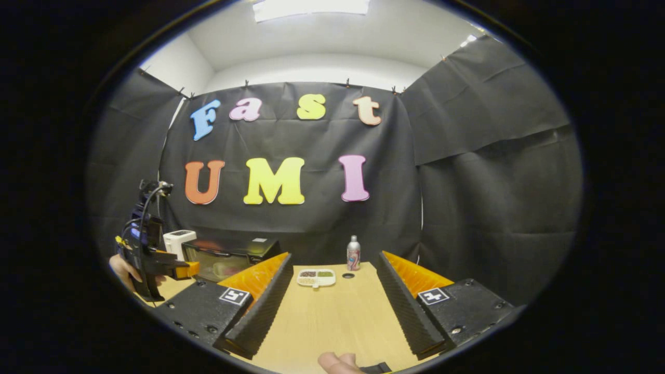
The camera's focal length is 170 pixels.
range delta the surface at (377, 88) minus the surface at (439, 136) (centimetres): 30
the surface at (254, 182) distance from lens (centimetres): 85
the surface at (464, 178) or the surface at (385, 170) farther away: surface at (385, 170)
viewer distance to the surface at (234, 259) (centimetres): 43
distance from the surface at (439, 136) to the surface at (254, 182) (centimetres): 108
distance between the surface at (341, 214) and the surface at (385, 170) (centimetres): 39
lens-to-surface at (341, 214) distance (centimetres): 90
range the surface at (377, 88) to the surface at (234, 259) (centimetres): 150
